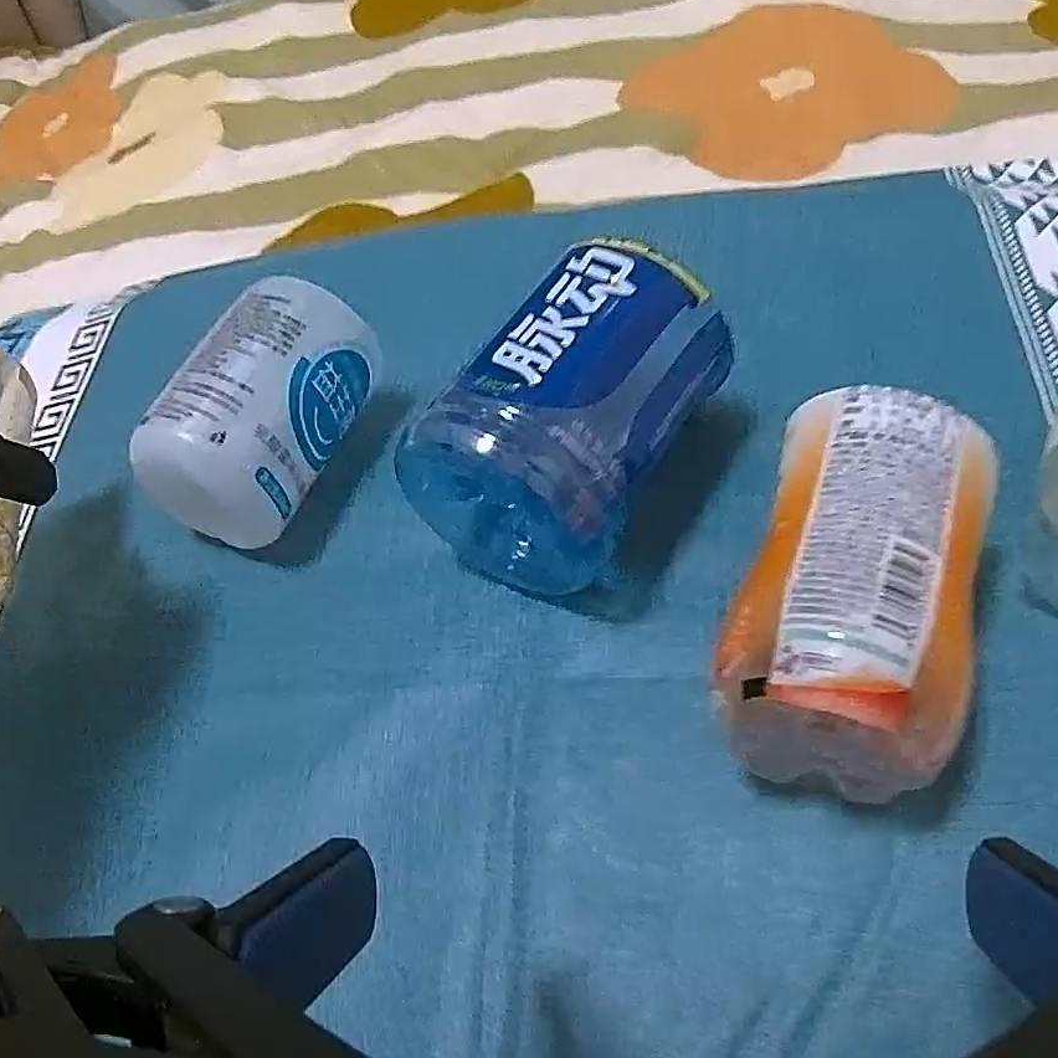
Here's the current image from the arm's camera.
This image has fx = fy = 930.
Question: To shift the view from the blue cup near (571,445) toward the white cup near (261,432), should the camera pan left or right?
Answer: Left.

Question: If the arm was aimed at the white cup near (261,432) but stopped at the blue cup near (571,445), on which side of its target did it miss, left or right?
Answer: Right.

Question: Which half of the picture would contain the orange cup near (857,587), left or right, after a flip that keeps the left and right edges where they are?
Answer: Right.

